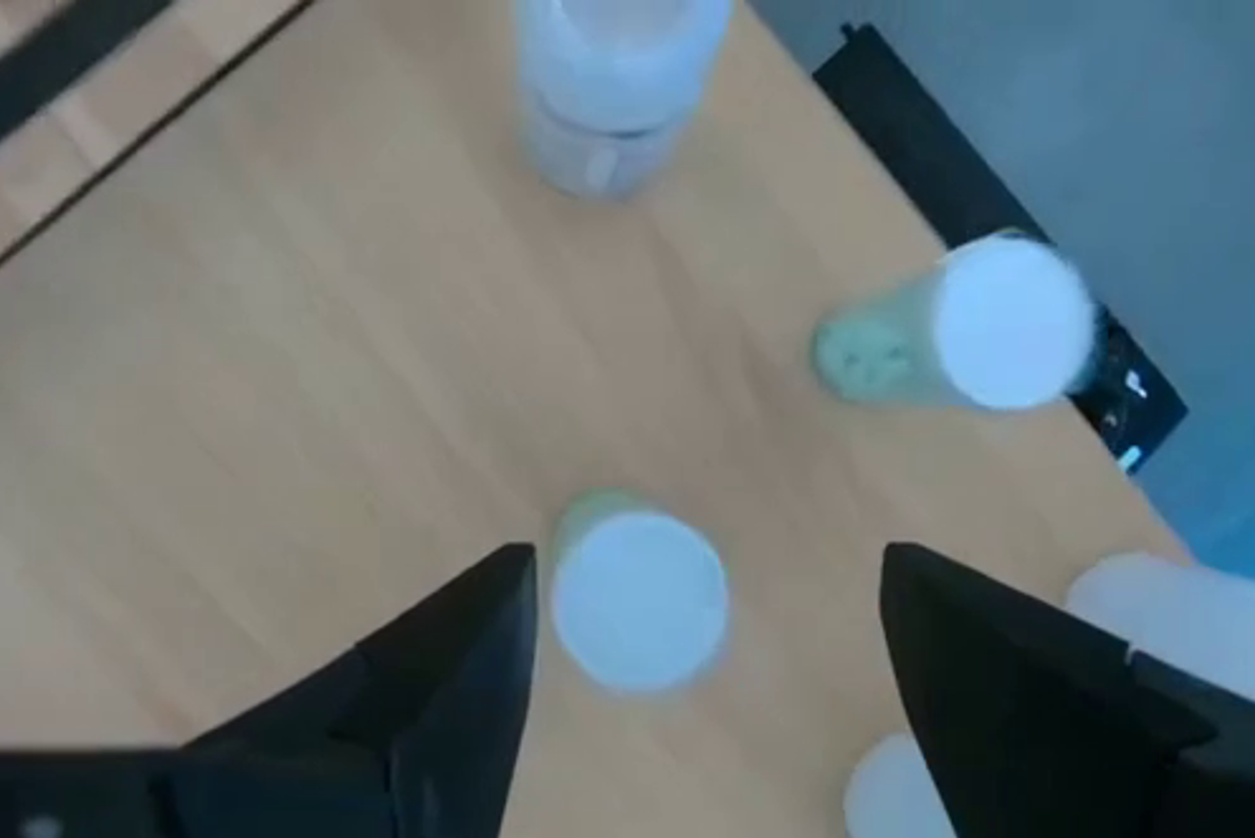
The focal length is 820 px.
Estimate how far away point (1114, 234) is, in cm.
122.5
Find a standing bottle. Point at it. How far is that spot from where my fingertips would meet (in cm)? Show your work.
Where the fingertips would meet: pixel (698, 592), depth ≈ 10.9 cm
Standing bottle: pixel (638, 598), depth ≈ 11.9 cm
Forward = object depth - fingertip depth = 11.9 - 10.9 = 1.0 cm
Right of the fingertips ≈ -0.8 cm
Down from the fingertips ≈ 0.3 cm
Total distance = √(forward² + right² + down²) = √(1.0² + (-0.8)² + 0.3²) = 1.3 cm
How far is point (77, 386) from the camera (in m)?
0.17
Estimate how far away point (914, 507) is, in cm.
18.7
